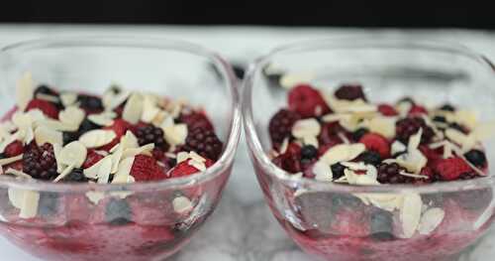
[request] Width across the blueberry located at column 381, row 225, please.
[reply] 13 mm.
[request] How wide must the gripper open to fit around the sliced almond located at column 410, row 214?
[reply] 8 mm.
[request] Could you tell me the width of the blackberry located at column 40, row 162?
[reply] 17 mm.
